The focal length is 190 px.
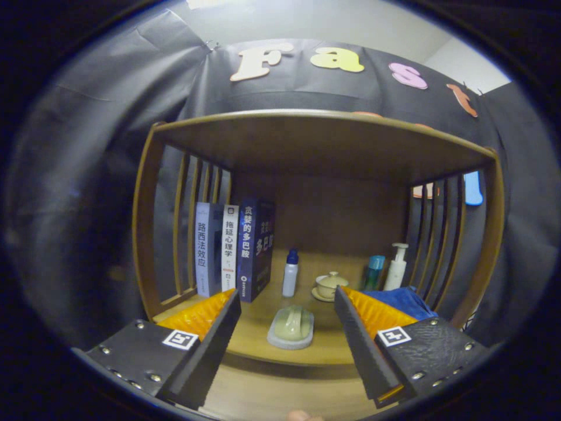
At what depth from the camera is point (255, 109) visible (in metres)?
0.591

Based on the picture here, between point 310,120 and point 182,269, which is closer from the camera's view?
point 310,120

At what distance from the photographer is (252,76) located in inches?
23.20

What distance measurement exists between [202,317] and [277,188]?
0.502 meters

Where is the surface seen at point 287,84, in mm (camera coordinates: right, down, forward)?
(20, -541, 565)

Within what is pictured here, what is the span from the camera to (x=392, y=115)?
512 millimetres

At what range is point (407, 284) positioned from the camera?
1.283 feet

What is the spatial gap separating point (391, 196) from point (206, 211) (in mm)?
501

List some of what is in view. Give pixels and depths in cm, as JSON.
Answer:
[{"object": "teal bottle", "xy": [374, 271], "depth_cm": 41.8}, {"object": "top board", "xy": [320, 131], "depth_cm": 24.2}, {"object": "blue cap", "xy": [293, 257], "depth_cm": 45.6}, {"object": "white pump bottle", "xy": [397, 268], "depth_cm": 40.5}, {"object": "saucer", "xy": [320, 297], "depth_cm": 42.2}, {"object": "countertop", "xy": [261, 345], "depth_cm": 24.2}]

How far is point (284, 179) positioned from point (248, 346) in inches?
19.51

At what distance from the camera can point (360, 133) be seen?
224mm

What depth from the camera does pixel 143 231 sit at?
248mm

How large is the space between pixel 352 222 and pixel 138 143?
77.7 centimetres

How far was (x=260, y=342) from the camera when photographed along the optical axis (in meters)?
0.251

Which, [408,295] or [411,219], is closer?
[408,295]

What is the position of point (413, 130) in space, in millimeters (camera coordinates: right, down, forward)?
(162, -118, 175)

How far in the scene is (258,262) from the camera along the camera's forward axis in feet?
1.419

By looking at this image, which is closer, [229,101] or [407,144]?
[407,144]
